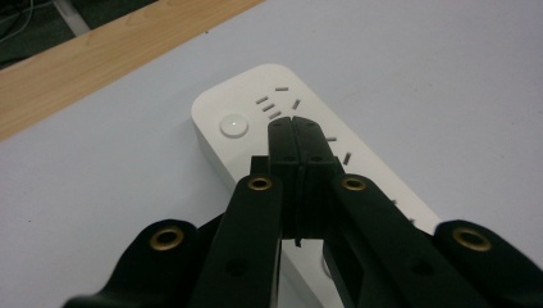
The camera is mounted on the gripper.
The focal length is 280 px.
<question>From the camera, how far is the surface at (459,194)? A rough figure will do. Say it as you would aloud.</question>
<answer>Seventeen centimetres.</answer>
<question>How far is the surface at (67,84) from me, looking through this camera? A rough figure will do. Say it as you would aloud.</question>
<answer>Twenty-two centimetres.</answer>
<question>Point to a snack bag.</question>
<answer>Snack bag not visible.</answer>
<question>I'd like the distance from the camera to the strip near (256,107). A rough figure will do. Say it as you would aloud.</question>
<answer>Sixteen centimetres.</answer>
